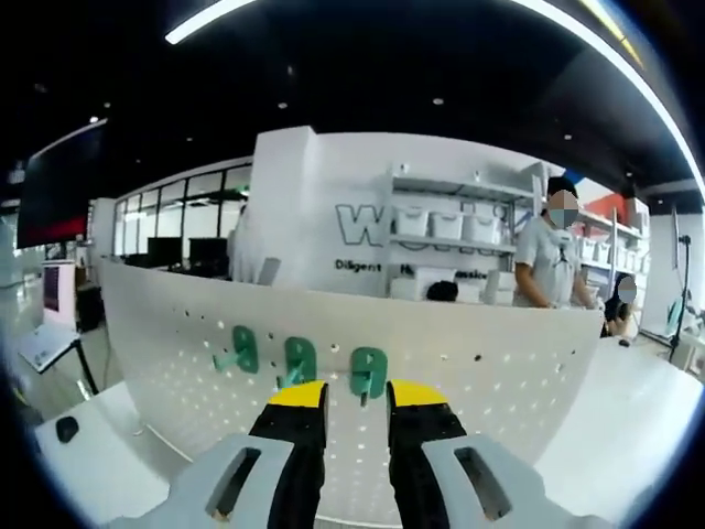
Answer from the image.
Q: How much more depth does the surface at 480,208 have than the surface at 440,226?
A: 46 cm
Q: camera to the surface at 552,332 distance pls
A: 13 cm
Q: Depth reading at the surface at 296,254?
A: 256 cm
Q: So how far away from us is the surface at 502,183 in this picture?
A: 227 cm
